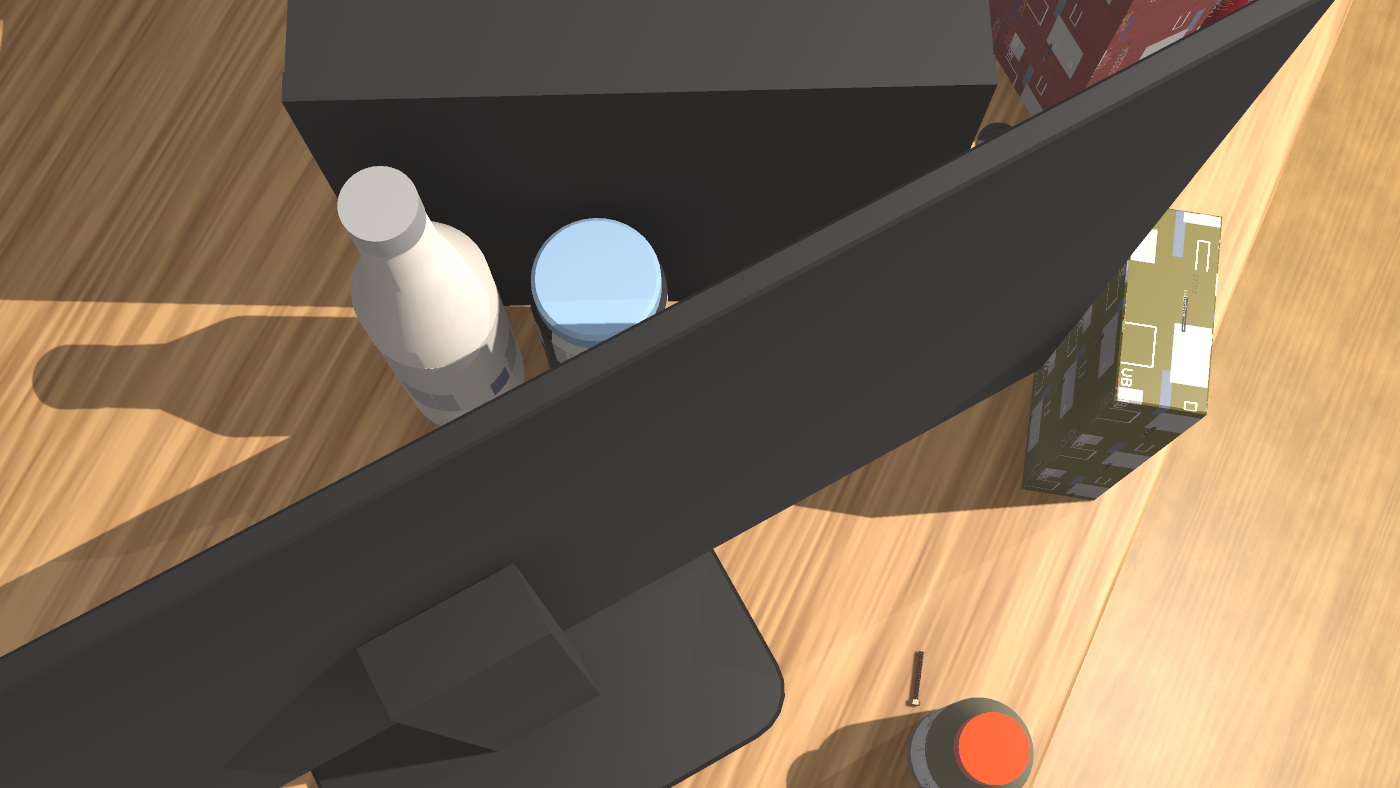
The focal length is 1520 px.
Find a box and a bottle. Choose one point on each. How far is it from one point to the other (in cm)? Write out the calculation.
Box: at (1129, 365), depth: about 60.6 cm
Bottle: at (426, 298), depth: about 61.8 cm
Offset in the image plane: about 28.3 cm
Depth offset = 61.8 - 60.6 = 1.2 cm
Total distance = sqrt(offset in the image plane^2 + depth offset^2) = sqrt(28.3^2 + 1.2^2) = 28.3 cm
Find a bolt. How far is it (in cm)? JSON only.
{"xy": [917, 680], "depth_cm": 74.4}
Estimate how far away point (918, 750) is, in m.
0.698
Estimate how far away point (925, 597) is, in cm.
75.8
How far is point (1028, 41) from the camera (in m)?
0.787
